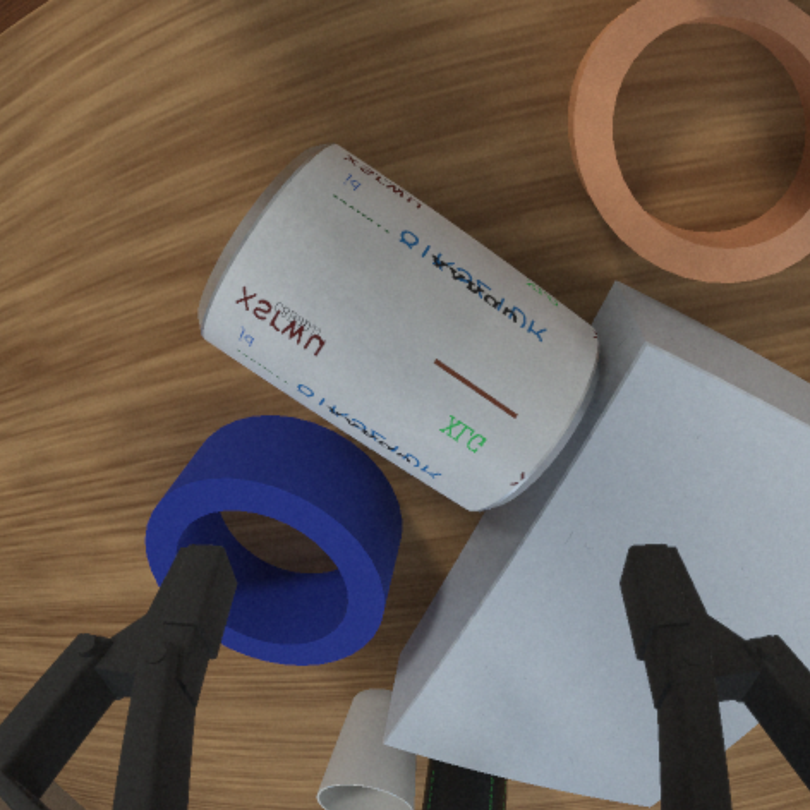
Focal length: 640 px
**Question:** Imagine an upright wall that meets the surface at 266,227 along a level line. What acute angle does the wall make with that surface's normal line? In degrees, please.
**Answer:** 26

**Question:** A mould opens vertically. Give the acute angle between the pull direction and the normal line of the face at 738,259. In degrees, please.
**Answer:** 0

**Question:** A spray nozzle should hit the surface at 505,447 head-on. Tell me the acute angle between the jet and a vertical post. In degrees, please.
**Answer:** 6

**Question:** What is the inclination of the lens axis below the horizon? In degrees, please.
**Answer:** 60

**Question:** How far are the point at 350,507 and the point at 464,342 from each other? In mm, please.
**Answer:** 99

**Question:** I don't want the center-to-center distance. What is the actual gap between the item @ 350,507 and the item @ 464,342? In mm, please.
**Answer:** 34

